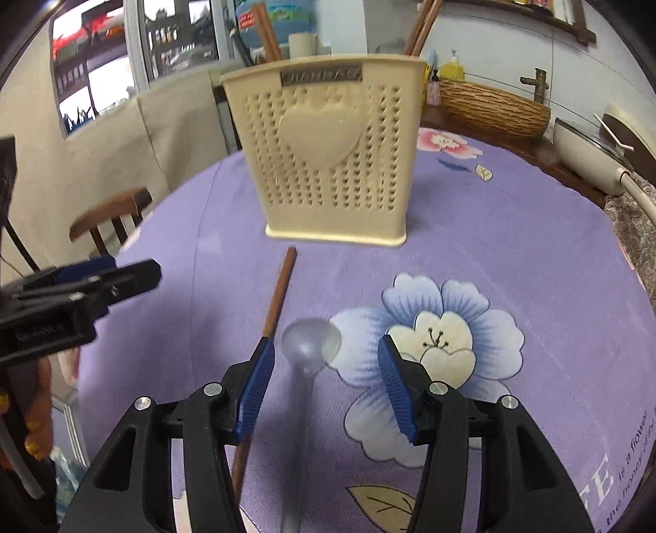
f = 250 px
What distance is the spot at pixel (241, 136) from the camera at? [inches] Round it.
About 6 inches
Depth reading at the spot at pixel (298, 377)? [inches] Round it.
About 6 inches
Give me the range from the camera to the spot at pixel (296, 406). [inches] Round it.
About 5 inches
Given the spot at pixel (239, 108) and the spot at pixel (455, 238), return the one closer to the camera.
The spot at pixel (239, 108)
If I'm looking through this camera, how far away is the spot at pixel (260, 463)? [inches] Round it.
About 4 inches
